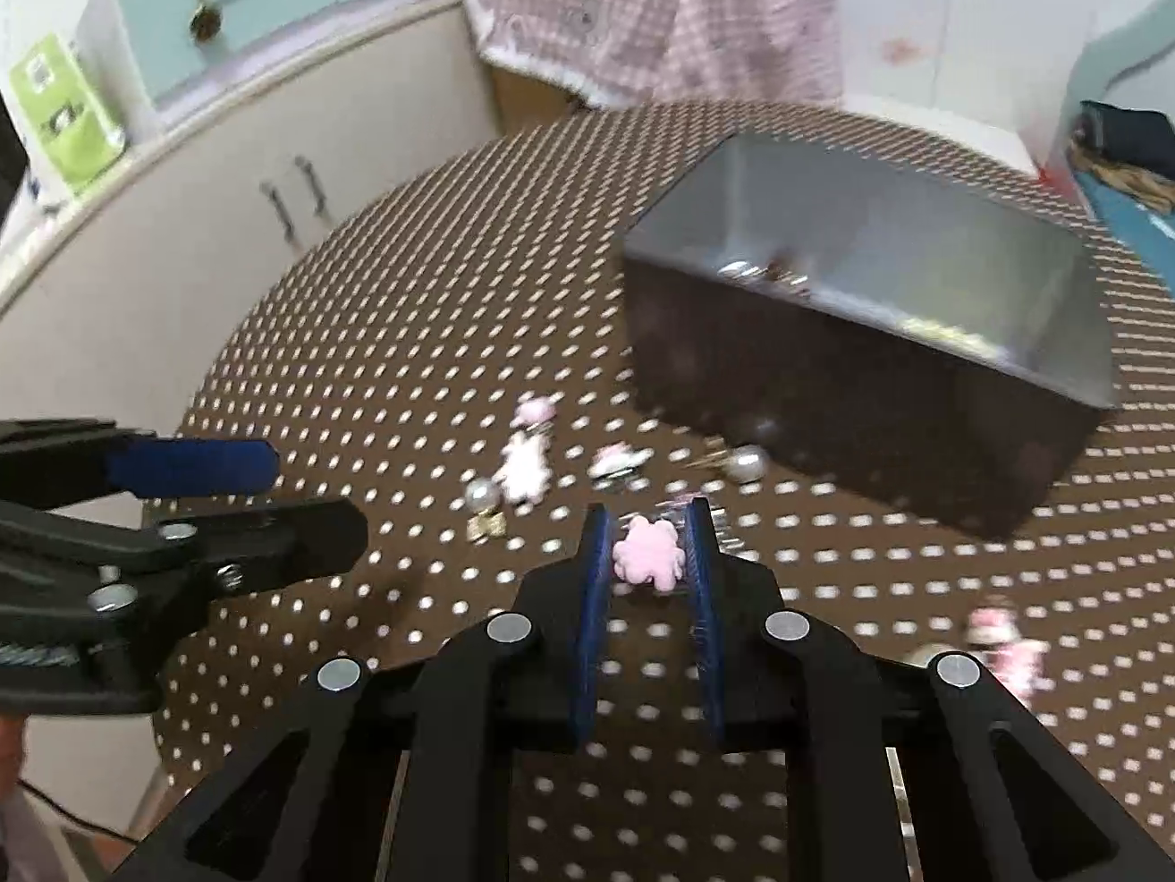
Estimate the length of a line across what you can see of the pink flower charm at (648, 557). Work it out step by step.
True span ≈ 1.7 cm
Endpoints: (642, 584), (658, 520)
Apparent span = √((658 - 642)² + (584 - 520)²) = 66 px
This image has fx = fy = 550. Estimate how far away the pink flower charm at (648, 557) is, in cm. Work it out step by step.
Distance from the camera = focal length × true span / apparent span = 550 × 1.7 / 66 = 14.2 cm
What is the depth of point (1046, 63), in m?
0.968
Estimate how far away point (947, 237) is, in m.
0.181
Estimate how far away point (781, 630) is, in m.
0.077
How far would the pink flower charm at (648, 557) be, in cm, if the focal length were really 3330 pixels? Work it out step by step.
Distance from the camera = focal length × true span / apparent span = 3330 × 1.7 / 66 = 85.8 cm
